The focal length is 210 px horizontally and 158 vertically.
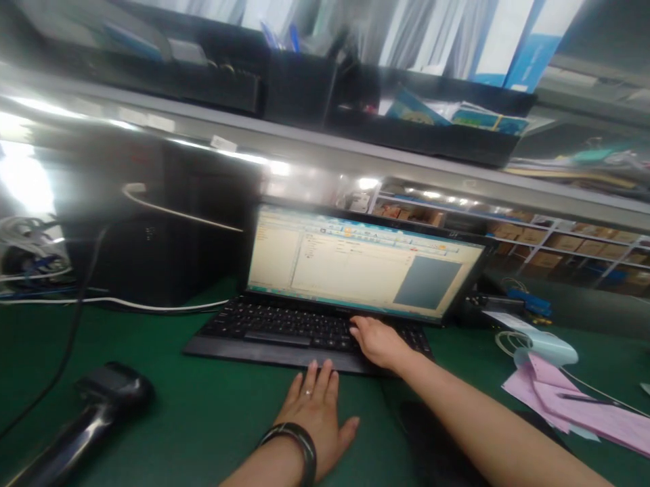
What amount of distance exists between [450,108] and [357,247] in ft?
0.972

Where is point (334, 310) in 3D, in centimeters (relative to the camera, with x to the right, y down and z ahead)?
(2.1, 19.6, 47.5)

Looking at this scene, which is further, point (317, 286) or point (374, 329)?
point (317, 286)

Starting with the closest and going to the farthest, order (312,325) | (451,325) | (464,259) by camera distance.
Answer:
(464,259), (312,325), (451,325)

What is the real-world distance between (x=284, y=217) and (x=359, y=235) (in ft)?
0.460

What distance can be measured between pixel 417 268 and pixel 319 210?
35.0 cm

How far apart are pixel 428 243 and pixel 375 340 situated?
24.0 centimetres

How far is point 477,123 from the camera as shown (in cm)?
24.8

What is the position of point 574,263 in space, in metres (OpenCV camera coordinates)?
(8.976, 0.962, 6.645)

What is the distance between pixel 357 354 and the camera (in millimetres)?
382

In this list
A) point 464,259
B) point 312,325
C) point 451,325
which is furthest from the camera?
point 451,325

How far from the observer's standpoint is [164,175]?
0.352 m

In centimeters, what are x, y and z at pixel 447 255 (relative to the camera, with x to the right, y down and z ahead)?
(22.7, 2.9, 37.0)

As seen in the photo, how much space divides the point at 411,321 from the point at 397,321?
3.9 cm

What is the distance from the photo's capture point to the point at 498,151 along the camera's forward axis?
0.261 m

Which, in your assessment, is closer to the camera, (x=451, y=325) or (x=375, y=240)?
(x=375, y=240)

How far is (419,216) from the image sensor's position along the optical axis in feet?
16.083

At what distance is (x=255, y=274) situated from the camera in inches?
17.41

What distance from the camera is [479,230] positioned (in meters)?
0.831

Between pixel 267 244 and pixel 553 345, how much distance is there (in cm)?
62.8

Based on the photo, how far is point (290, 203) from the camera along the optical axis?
378mm

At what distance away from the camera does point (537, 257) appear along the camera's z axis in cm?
486.7

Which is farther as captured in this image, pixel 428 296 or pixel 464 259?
pixel 428 296
